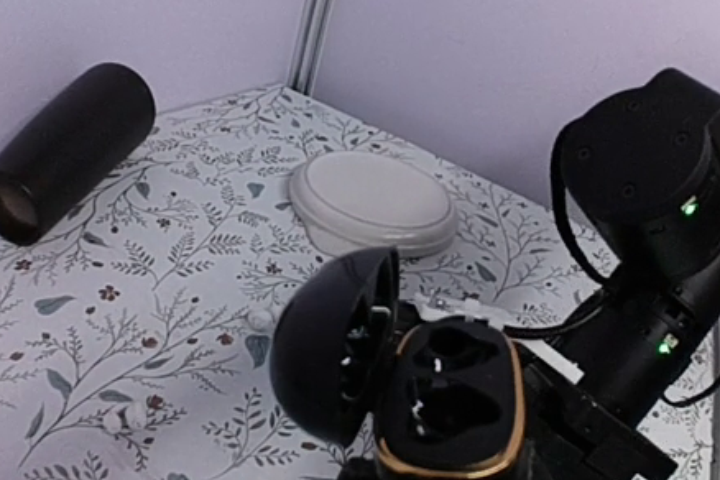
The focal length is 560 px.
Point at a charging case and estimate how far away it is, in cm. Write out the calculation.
Pixel: (355, 199)
Opposite edges: (292, 202), (454, 206)
Apparent size = √((454 - 292)² + (206 - 202)²) = 162 px
True size ≈ 16.9 cm
Distance = focal length × true size / apparent size = 560 × 16.9 / 162 = 58.4 cm
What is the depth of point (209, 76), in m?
0.699
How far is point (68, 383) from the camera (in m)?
0.290
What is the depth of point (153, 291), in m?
0.389
